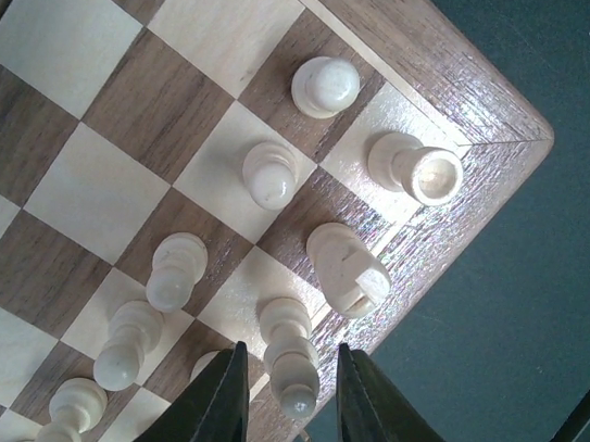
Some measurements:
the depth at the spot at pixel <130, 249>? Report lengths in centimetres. The camera is 12.5 cm from the spot at pixel <130, 249>.
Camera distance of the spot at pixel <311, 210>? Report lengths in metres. The camera is 0.128 m from the spot at pixel <311, 210>.
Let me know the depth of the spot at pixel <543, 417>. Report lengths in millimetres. 189 mm, roughly.
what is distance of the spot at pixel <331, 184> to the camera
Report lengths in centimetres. Roughly 12.7 cm.
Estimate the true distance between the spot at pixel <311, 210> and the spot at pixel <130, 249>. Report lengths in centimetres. Roughly 5.5 cm.
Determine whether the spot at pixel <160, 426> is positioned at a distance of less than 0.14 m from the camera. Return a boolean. true
